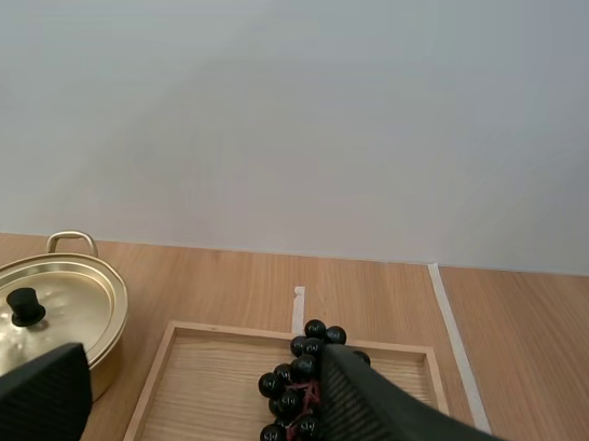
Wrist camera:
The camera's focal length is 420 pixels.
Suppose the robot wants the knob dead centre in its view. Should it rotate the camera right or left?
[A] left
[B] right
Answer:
[A] left
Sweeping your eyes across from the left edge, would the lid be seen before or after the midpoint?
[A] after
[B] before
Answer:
[B] before
